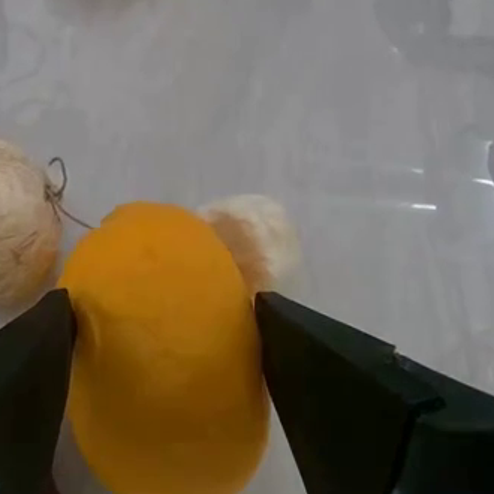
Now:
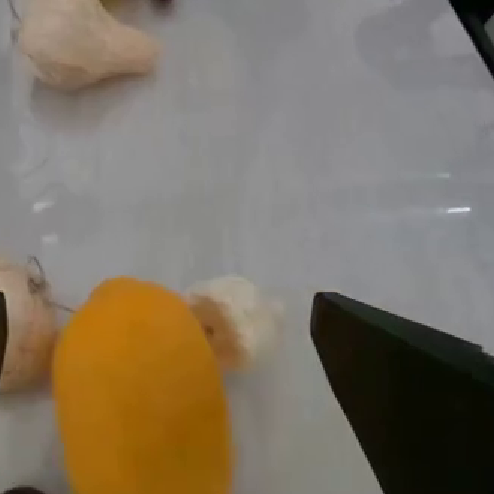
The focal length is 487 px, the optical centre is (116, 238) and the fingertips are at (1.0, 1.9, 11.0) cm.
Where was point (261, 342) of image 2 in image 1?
[287, 267]
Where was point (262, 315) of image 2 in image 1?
[290, 237]
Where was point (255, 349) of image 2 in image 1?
[280, 274]
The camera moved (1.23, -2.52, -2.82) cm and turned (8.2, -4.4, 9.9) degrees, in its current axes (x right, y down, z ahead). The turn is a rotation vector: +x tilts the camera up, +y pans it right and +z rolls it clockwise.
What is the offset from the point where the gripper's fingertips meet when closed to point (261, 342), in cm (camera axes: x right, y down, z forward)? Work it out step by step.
In image 1: (287, 267)
Lens distortion: small
Without the rotation = (287, 267) rotated by (-8.2, 4.4, -9.9) degrees = (342, 305)
Parallax in x = 342 - 261 = 81 px
Pixels from centre = 342 - 116 = 226 px
Depth = (focal length * move right - pixels from centre * move ahead) / parallax = (487 * 1.23 - 226 * (-2.82)) / 81 = (599.01 - (-637.32)) / 81 = 1236.33 / 81 = 15.3 cm
Right of the camera = (x - centre x) * depth / focal length = (261 - 116) * 15.3 / 487 = 4.6 cm
Down from the camera = (y - centre y) * depth / focal length = (342 - 238) * 15.3 / 487 = 3.3 cm
Offset = (right, down, depth) - fingertips = (4.6, 3.3, 15.3) - (1.0, 1.9, 11.0) = (3.6, 1.4, 4.3) cm
Is that point where the fingertips would close? no
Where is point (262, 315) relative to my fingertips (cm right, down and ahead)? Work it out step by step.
In image 1: (290, 237)
Lens distortion: small
Without the rotation = (290, 237) rotated by (-8.2, 4.4, -9.9) degrees = (338, 273)
Parallax in x = 338 - 262 = 76 px
Pixels from centre = 338 - 116 = 222 px
Depth = (focal length * move right - pixels from centre * move ahead) / parallax = (487 * 1.23 - 222 * (-2.82)) / 76 = (599.01 - (-626.04)) / 76 = 1225.05 / 76 = 16.1 cm
Right of the camera = (x - centre x) * depth / focal length = (262 - 116) * 16.1 / 487 = 4.8 cm
Down from the camera = (y - centre y) * depth / focal length = (315 - 238) * 16.1 / 487 = 2.5 cm
Offset = (right, down, depth) - fingertips = (4.8, 2.5, 16.1) - (1.0, 1.9, 11.0) = (3.8, 0.6, 5.1) cm
Is that point where the fingertips would close? no
